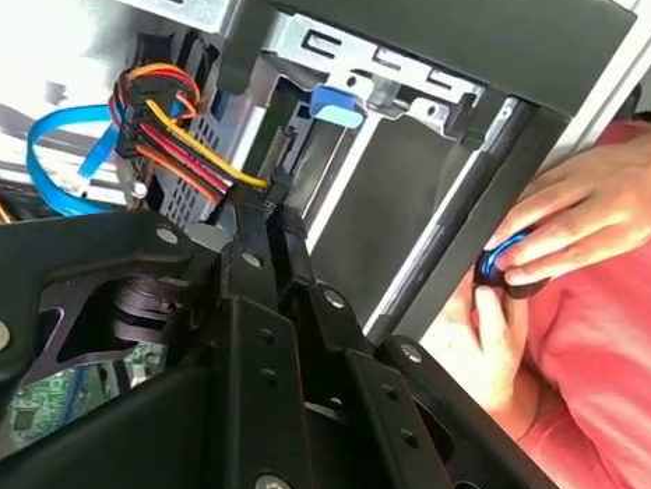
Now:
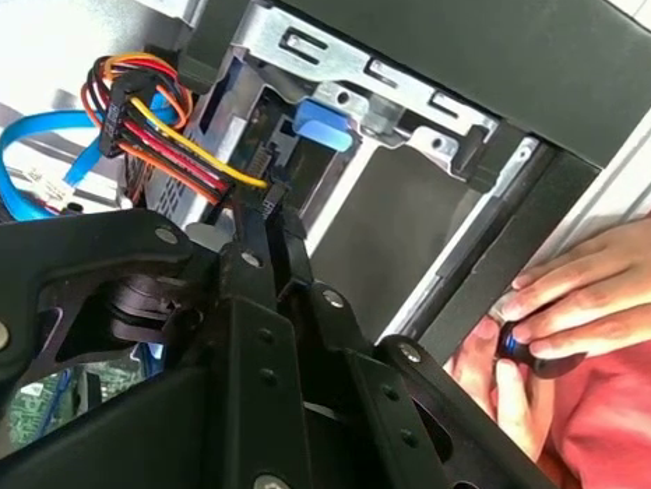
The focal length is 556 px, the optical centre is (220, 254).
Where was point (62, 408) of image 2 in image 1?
[88, 383]
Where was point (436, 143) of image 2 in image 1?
[431, 110]
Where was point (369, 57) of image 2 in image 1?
[376, 47]
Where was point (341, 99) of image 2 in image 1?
[350, 83]
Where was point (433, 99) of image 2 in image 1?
[430, 76]
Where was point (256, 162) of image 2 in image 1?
[276, 145]
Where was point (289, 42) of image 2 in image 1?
[310, 42]
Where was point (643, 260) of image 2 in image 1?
[601, 186]
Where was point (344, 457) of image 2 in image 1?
on the gripper
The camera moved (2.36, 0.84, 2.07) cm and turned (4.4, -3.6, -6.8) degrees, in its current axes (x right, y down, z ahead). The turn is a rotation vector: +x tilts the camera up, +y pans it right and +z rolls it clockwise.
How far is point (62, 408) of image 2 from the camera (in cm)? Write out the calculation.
Match in image 1: (88, 383)
Lens distortion: small
Without the rotation = (88, 383) rotated by (-4.4, 3.6, 6.8) degrees = (105, 412)
Shift in x = 105 - 62 = 43 px
Pixels from centre = 105 - 220 = -115 px
Depth = (focal length · move right - pixels from centre · move ahead) / shift = (556 · 2.36 - (-115) · 2.07) / 43 = (1312.16 - (-238.05)) / 43 = 1550.21 / 43 = 36.1 cm
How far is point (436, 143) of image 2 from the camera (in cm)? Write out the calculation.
Match in image 1: (431, 110)
Lens distortion: small
Without the rotation = (431, 110) rotated by (-4.4, 3.6, 6.8) degrees = (482, 180)
Shift in x = 482 - 436 = 46 px
Pixels from centre = 482 - 220 = 262 px
Depth = (focal length · move right - pixels from centre · move ahead) / shift = (556 · 2.36 - 262 · 2.07) / 46 = (1312.16 - 542.34) / 46 = 769.82 / 46 = 16.7 cm
